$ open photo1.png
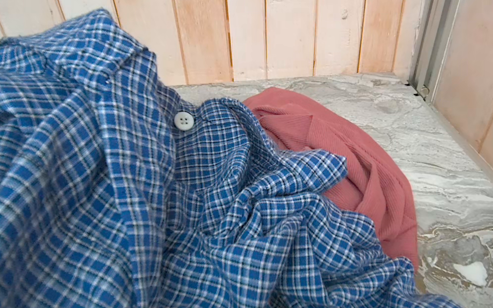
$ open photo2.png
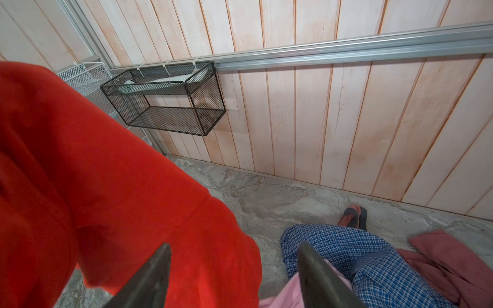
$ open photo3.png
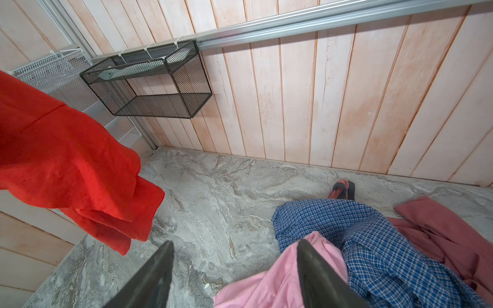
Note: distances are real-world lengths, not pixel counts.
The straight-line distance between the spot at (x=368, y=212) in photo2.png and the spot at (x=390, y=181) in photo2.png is 9.4 cm.
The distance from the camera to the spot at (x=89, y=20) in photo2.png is 52.3 cm.
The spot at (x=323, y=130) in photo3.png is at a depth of 47.6 cm.
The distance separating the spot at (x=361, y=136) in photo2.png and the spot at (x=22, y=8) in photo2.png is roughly 91.5 cm.
